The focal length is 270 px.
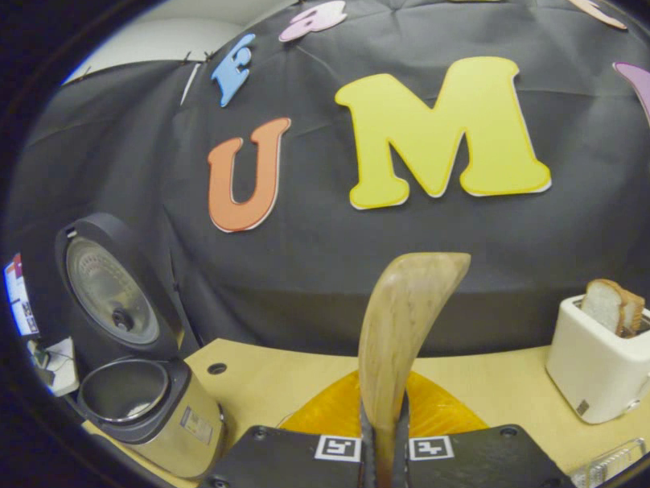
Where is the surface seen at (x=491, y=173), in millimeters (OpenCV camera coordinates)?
(255, -137, 347)

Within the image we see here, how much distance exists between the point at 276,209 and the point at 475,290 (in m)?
0.463

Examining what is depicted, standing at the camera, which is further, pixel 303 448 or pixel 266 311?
pixel 266 311

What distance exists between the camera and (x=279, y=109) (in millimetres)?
605

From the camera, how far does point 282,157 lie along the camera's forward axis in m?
0.596

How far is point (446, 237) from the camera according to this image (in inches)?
15.98

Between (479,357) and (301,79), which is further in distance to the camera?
(301,79)

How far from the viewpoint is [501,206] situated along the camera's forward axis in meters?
0.347

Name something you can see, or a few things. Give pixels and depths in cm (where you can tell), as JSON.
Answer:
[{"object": "cooker", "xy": [141, 398]}, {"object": "white toaster", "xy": [608, 361]}, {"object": "spoon", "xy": [403, 321], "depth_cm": 7.7}]

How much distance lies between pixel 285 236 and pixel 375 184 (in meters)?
0.243

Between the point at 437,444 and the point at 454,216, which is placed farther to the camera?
the point at 454,216

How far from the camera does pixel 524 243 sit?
1.086 feet

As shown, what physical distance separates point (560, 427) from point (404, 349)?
0.370 meters

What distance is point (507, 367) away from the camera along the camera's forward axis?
0.344 m

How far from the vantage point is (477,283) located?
15.08 inches

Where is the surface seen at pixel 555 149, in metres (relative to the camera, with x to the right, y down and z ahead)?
(0.346, -0.191, 0.275)

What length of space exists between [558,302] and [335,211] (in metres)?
0.467

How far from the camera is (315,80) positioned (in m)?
0.537
